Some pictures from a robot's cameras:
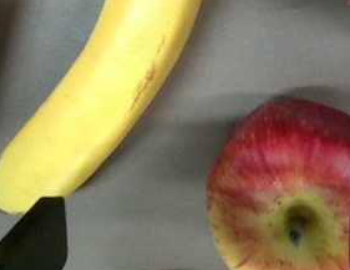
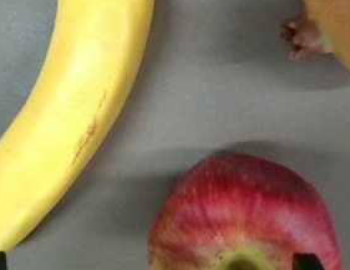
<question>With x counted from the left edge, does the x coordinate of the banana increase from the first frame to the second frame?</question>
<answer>No.</answer>
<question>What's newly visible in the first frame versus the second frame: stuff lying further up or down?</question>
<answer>Down.</answer>
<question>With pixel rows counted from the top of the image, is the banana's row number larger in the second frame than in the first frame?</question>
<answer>Yes.</answer>
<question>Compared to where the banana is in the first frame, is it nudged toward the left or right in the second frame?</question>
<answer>Left.</answer>
